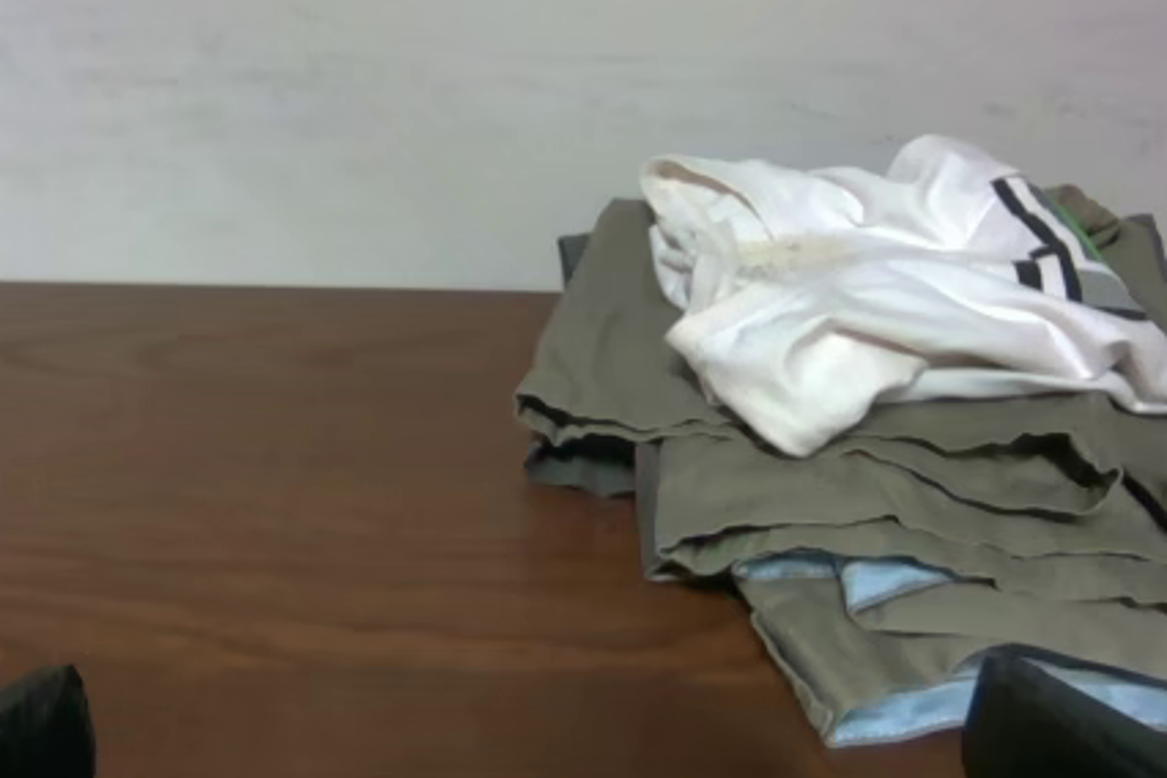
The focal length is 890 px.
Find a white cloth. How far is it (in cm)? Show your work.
Position in the image: (872, 289)
Edges: (685, 310), (1105, 267)
Size in pixels = sqrt((1105 - 685)**2 + (310 - 267)**2) = 422 px
True size ~ 17.7 cm
Distance from the camera = focal length * true size / size in pixels = 890 * 17.7 / 422 = 37.3 cm
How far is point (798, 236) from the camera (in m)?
0.445
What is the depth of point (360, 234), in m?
0.610
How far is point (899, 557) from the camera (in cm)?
31.2
